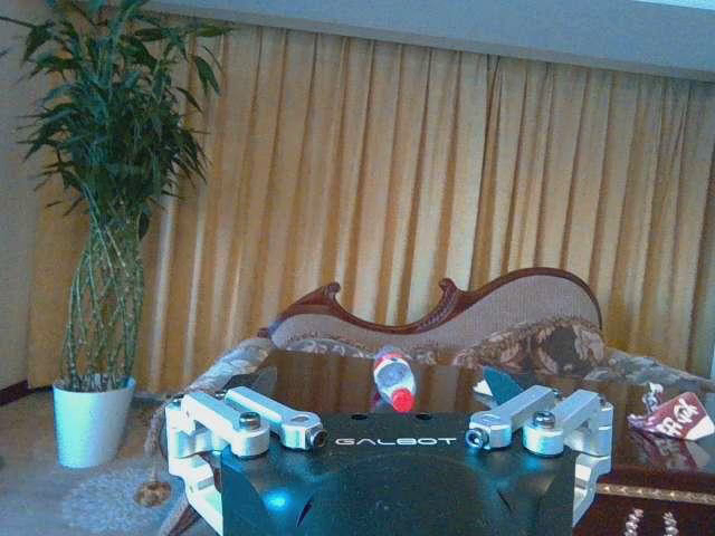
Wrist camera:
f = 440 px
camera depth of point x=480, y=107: 2678 millimeters.
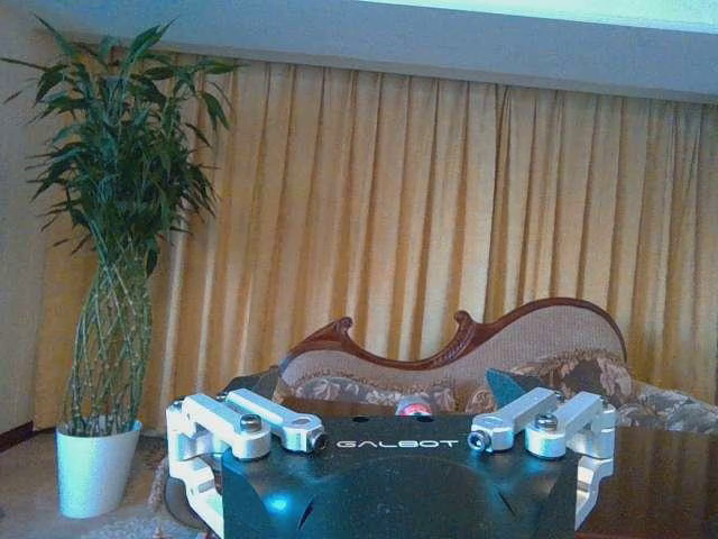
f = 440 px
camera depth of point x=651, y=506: 578 millimeters.
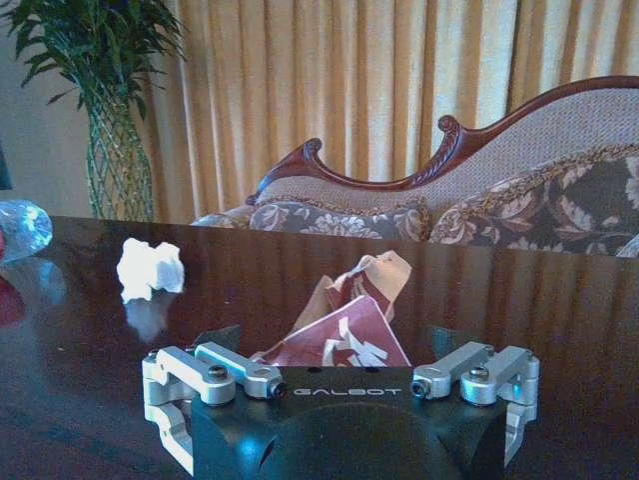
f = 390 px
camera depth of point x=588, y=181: 1160 millimeters.
